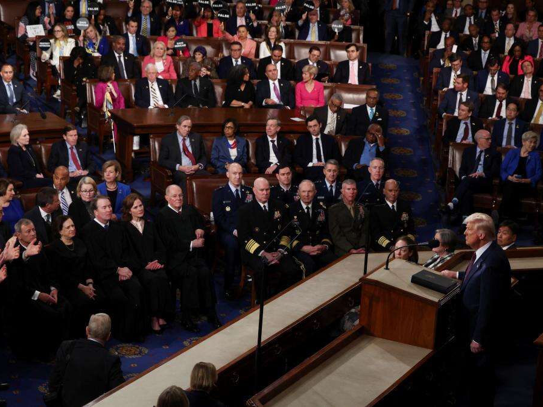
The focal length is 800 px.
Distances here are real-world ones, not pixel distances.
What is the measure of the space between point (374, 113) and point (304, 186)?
262cm

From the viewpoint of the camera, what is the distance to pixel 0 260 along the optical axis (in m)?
5.52

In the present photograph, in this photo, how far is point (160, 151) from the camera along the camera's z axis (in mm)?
8236

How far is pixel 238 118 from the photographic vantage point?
29.3 feet

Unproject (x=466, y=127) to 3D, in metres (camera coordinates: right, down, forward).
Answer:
(2.22, -0.87, 9.16)

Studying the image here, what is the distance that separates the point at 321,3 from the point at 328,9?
20 cm

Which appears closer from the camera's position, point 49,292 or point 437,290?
point 437,290

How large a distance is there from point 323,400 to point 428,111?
25.3 feet

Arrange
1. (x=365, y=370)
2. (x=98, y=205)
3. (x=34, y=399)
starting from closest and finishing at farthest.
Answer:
(x=365, y=370) → (x=34, y=399) → (x=98, y=205)

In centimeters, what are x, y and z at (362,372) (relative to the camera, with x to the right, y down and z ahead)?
(48, 89, 425)

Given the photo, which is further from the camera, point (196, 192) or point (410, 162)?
point (410, 162)

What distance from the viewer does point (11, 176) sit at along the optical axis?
767 cm

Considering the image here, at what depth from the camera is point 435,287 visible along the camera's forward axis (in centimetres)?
442

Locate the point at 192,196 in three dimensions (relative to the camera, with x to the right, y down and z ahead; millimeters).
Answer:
(-726, -61, 7360)

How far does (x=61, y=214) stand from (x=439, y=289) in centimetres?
313

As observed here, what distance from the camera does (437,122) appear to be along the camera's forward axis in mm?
9997

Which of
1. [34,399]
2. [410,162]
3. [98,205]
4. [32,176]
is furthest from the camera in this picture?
[410,162]

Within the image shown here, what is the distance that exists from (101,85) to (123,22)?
117 inches

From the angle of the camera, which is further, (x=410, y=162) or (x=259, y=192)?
(x=410, y=162)

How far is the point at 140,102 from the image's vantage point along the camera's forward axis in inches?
373

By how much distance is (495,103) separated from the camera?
9801 mm

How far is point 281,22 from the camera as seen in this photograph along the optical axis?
38.8 feet

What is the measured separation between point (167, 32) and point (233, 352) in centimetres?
729
